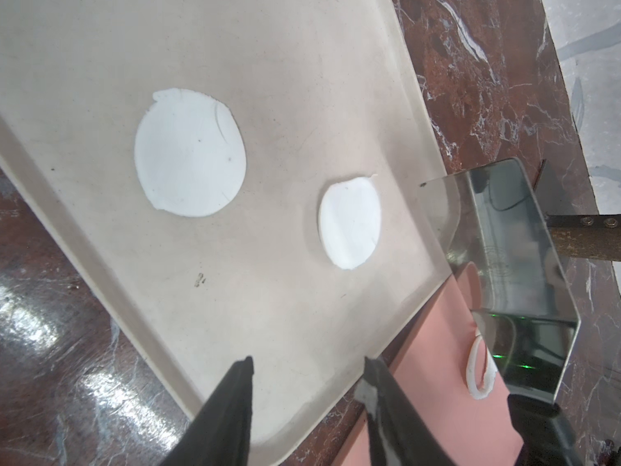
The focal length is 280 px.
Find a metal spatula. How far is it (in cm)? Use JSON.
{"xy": [512, 251], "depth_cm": 16.9}
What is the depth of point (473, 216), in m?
0.18
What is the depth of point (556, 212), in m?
0.39
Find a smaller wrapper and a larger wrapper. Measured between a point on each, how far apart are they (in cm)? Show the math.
Smaller wrapper: pixel (350, 222), depth ≈ 22.1 cm
Larger wrapper: pixel (190, 152), depth ≈ 16.0 cm
Offset in the image plane ≈ 11.0 cm
Depth offset = 22.1 - 16.0 = 6.1 cm
Distance = √(offset in the image plane² + depth offset²) = √(11.0² + 6.1²) = 12.6 cm
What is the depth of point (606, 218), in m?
0.33
